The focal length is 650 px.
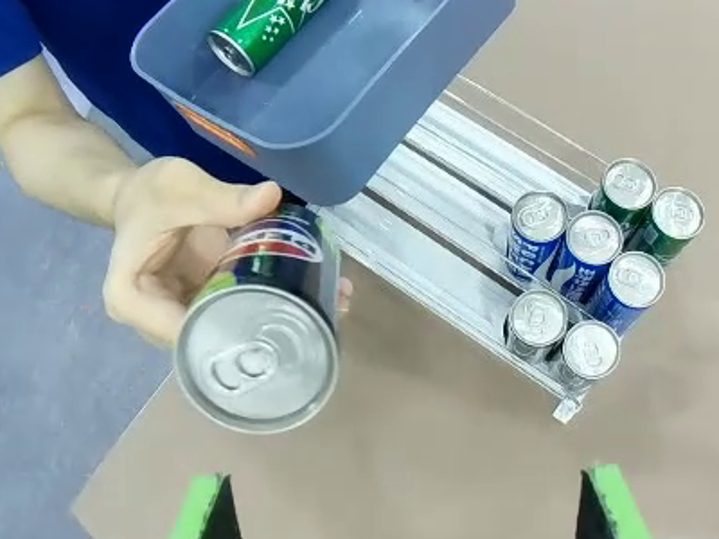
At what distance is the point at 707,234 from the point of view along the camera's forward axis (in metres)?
0.67

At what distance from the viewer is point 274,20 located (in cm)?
49.1

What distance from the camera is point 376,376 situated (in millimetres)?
685

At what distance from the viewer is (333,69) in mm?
521

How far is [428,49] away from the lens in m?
0.43

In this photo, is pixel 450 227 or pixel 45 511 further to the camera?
pixel 45 511

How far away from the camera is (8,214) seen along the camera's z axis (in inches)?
75.00

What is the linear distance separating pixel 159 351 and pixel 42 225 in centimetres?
60.7

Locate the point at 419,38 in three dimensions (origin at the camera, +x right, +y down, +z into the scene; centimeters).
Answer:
(3.9, -15.4, 41.3)

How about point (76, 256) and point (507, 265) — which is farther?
point (76, 256)

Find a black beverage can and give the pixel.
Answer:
(261, 338)

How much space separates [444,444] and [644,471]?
21.5 cm

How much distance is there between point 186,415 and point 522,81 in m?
0.56

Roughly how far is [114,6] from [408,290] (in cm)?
42.5

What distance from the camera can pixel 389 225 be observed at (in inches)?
28.68

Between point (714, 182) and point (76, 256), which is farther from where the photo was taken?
point (76, 256)

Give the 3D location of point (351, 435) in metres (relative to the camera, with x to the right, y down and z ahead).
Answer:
(-0.010, 0.176, 0.671)

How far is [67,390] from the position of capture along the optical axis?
167.8 cm
